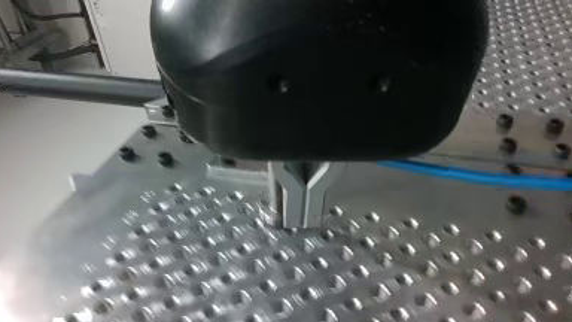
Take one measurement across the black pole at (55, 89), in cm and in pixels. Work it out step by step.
Actual size ≈ 2.5 cm
Edge pixels: (55, 98), (57, 74)
Size in the image = sqrt((57 - 55)^2 + (98 - 74)^2) = 24 px
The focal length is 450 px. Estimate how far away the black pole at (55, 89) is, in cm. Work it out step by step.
Distance from the camera = focal length * actual size / size in the image = 450 * 2.5 / 24 = 46.9 cm
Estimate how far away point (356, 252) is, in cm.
23.1
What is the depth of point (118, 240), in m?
0.250
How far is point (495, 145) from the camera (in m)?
0.301
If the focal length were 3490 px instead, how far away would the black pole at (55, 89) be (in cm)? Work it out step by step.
Distance from the camera = focal length * actual size / size in the image = 3490 * 2.5 / 24 = 363.5 cm
